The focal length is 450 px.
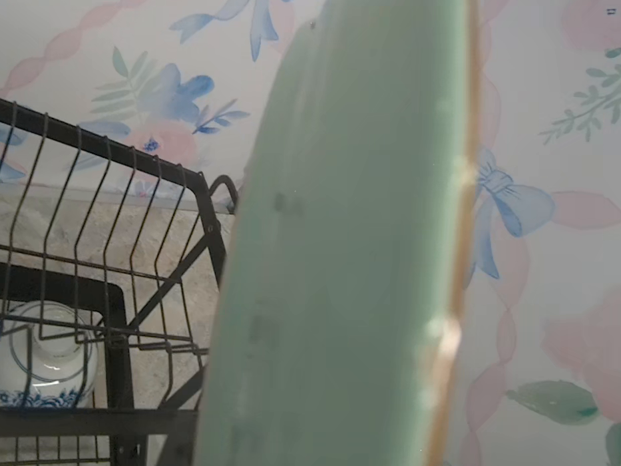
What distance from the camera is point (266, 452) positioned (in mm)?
67

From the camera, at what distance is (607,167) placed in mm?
579

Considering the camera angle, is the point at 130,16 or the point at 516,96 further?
the point at 516,96

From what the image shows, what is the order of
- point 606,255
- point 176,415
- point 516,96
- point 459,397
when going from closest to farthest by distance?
point 176,415
point 606,255
point 516,96
point 459,397

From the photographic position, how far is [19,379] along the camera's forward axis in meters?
0.351

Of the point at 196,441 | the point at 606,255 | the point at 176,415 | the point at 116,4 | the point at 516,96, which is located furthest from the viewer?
the point at 516,96

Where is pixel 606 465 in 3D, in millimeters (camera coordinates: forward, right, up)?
(583, 313, -231)

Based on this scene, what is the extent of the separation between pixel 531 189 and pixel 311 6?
0.372 metres

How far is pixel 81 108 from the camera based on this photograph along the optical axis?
1.756 ft

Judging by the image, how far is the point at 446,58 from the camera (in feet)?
0.193

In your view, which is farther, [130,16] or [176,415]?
[130,16]

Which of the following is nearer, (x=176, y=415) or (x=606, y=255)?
(x=176, y=415)

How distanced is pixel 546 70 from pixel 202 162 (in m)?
0.514

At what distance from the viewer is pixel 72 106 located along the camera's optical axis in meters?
0.525

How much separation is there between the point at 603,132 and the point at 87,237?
649mm

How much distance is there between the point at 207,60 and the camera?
23.60 inches

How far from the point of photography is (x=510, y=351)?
63.8 centimetres

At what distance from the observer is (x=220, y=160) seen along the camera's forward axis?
0.784m

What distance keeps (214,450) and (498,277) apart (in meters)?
0.625

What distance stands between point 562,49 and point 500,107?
9.1 centimetres

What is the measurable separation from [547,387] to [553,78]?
1.157 ft

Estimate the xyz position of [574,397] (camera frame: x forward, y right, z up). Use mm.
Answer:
(599, 293, -171)

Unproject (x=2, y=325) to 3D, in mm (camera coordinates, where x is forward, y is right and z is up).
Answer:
(355, -267, -76)
